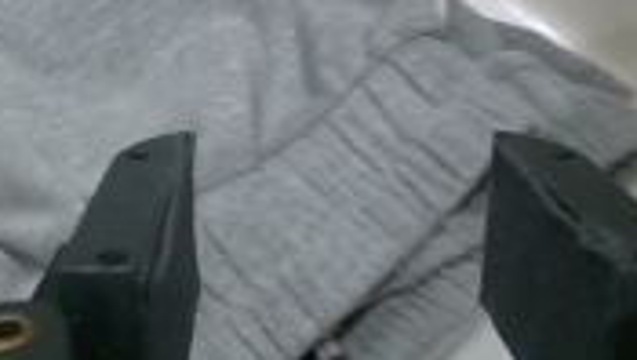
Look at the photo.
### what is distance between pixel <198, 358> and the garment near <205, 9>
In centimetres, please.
10.7cm

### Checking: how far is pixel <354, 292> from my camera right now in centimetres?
18.2cm

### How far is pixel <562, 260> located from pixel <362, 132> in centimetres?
13.1cm

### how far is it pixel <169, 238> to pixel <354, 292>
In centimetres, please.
10.4cm

